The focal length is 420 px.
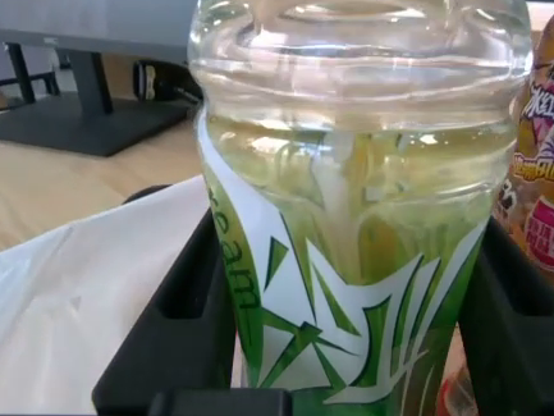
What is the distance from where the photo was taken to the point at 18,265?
0.166 m

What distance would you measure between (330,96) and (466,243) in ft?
0.127

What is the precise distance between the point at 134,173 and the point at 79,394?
1.003ft

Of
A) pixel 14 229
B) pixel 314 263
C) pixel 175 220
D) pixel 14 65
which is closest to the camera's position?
pixel 314 263

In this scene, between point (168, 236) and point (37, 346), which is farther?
point (168, 236)

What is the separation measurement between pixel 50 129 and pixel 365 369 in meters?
0.582

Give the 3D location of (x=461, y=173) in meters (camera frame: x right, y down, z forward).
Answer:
(0.031, -0.006, 0.068)

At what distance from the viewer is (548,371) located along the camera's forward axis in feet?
0.208

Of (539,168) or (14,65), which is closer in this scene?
(539,168)

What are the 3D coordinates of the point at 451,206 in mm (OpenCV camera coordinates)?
(30, 0, 70)

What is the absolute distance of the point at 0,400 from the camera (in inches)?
6.33

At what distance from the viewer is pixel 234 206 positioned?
3.01 inches

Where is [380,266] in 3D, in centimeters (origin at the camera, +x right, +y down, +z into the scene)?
(1.8, 1.1, 7.3)

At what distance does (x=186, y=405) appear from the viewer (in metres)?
0.062

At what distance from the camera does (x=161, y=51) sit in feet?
1.571

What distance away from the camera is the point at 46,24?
0.535 meters

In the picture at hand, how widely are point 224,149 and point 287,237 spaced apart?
0.019 m

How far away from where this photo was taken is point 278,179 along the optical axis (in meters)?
0.070

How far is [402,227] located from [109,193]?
1.297ft

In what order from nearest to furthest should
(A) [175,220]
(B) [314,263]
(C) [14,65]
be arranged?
(B) [314,263] → (A) [175,220] → (C) [14,65]

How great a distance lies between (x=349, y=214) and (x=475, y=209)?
0.078 ft

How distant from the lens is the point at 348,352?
0.264ft

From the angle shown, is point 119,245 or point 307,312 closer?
point 307,312
